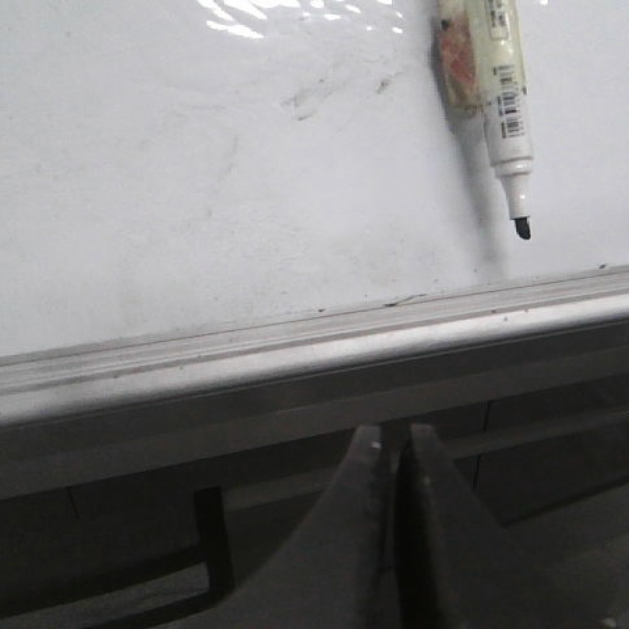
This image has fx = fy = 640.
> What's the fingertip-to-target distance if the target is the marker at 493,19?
6.1 in
